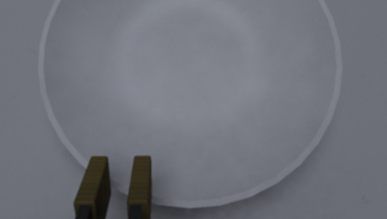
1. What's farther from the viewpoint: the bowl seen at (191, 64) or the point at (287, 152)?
In terms of distance to the camera, between the bowl seen at (191, 64) and the point at (287, 152) the larger belongs to the bowl seen at (191, 64).
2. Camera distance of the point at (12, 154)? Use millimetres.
Along the camera's viewing axis, the point at (12, 154) is 175 millimetres out.
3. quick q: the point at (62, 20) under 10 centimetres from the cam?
no
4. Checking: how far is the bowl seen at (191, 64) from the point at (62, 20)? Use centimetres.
Going straight from the bowl seen at (191, 64) to the point at (62, 20) covers 8.7 centimetres.
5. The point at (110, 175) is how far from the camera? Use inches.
From where the picture was taken, the point at (110, 175) is about 5.6 inches away.
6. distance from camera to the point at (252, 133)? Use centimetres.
The point at (252, 133) has a depth from the camera of 17.2 centimetres.
